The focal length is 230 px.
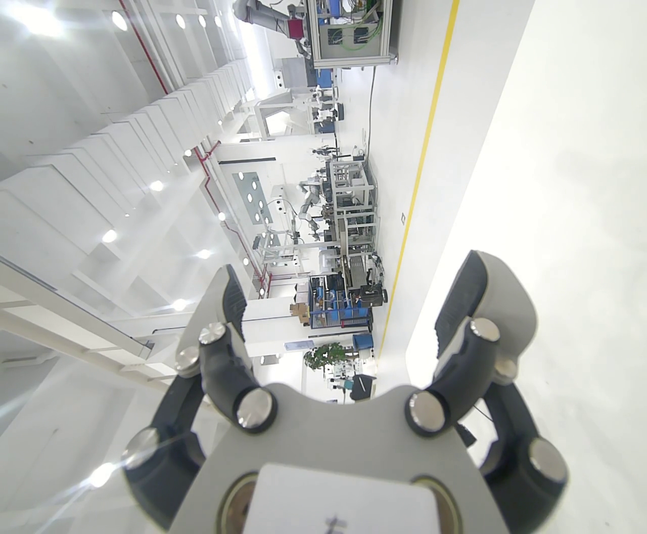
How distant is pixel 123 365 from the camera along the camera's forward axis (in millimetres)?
4212

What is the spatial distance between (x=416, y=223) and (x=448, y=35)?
4.830 ft

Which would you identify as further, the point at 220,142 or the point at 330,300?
the point at 220,142

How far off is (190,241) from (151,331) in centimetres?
199.6

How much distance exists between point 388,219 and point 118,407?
5746 millimetres

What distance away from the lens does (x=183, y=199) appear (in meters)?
4.55

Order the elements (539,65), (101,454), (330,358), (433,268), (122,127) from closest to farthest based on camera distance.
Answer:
(539,65) < (433,268) < (122,127) < (101,454) < (330,358)

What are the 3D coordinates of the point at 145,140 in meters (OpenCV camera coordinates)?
(-3.073, -1.696, 3.514)

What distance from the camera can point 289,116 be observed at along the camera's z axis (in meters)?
5.99

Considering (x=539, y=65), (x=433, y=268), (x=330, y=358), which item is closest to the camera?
(x=539, y=65)

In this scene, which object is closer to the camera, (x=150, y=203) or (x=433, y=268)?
(x=433, y=268)

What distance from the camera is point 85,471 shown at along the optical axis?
3418mm

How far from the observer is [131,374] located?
14.113 feet

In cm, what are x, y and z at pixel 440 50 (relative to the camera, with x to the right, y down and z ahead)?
(71.1, -144.8, 164.1)

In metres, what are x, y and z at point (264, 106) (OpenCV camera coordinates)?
(-2.030, -3.674, 5.781)

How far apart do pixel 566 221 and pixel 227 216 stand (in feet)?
23.46

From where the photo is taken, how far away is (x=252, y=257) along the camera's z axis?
697.5cm

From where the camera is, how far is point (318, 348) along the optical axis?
19.011ft

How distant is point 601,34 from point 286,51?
780.4 centimetres

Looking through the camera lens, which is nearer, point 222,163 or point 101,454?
point 101,454

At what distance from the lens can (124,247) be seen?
3.75 metres

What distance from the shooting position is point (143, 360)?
13.769ft

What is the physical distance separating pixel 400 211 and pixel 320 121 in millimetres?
4617
